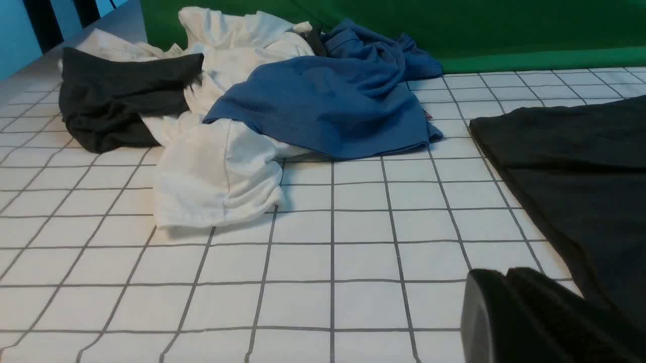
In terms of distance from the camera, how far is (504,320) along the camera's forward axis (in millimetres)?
92

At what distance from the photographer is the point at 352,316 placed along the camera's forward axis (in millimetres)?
288

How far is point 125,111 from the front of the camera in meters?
0.48

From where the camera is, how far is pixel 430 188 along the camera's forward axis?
39.6 centimetres

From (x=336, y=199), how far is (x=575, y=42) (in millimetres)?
424

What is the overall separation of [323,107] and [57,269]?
252mm

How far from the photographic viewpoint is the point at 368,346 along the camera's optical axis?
0.883 feet

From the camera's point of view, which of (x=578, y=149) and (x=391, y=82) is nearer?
(x=578, y=149)

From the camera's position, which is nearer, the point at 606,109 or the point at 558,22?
the point at 606,109

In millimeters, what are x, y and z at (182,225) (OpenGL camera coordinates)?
(-109, -30, -353)

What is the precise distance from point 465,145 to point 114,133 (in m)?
0.36

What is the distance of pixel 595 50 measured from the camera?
0.60 metres

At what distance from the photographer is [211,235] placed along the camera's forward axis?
0.36 metres

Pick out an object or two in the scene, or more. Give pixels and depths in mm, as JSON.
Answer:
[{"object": "crumpled dark garment", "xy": [115, 95], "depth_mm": 482}]

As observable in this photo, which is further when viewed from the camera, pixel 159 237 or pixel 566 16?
pixel 566 16

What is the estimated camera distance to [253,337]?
0.28 metres

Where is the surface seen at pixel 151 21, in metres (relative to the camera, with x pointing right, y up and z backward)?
(-0.234, 0.224, -0.620)

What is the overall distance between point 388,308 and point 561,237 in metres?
0.14
